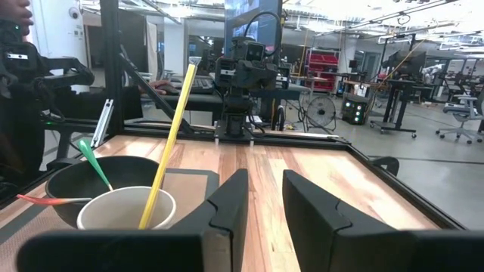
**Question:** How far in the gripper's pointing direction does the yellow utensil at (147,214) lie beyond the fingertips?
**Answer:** 106 millimetres

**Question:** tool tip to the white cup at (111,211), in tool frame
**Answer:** left by 145 millimetres; down by 102 millimetres; forward by 110 millimetres

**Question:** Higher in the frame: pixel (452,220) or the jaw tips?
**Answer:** the jaw tips

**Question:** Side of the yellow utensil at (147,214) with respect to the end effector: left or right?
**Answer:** left

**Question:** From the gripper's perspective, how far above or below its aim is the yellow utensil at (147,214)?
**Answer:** down by 103 millimetres

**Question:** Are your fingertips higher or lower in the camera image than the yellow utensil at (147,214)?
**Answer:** higher

